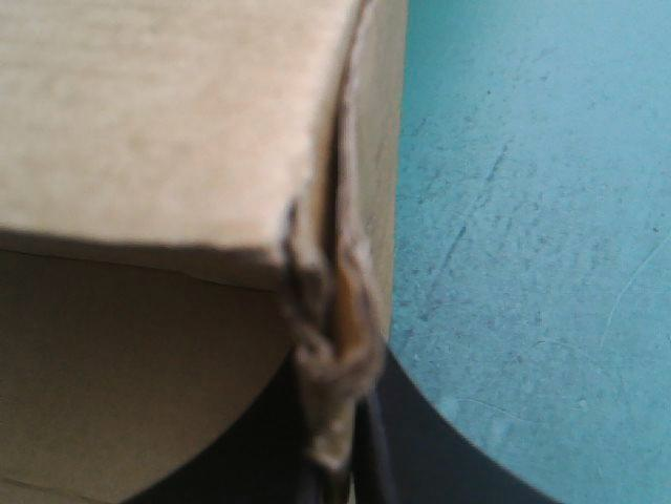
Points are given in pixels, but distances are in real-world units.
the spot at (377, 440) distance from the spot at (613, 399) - 18.2 cm
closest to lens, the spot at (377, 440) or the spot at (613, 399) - the spot at (377, 440)
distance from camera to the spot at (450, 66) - 30.5 cm
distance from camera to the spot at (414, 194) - 27.0 cm
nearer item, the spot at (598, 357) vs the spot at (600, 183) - the spot at (598, 357)
